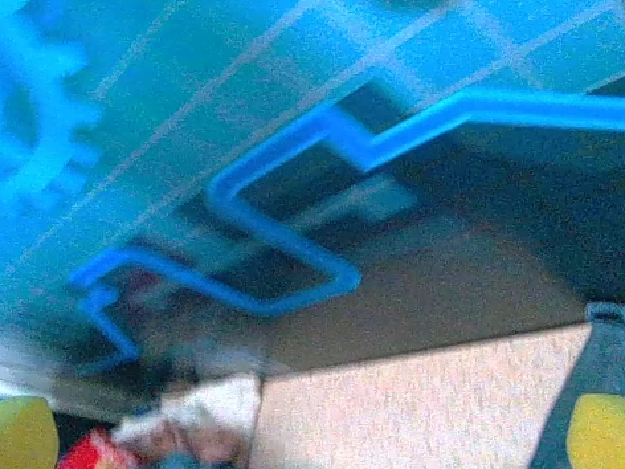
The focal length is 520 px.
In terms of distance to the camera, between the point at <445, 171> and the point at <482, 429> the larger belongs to the point at <482, 429>.
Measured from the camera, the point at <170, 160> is 0.285 m away.
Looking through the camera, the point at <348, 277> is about 0.384 m away.
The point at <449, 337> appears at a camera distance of 0.462 m.
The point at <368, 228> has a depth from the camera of 0.321 m.
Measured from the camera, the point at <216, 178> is 0.293 m away.
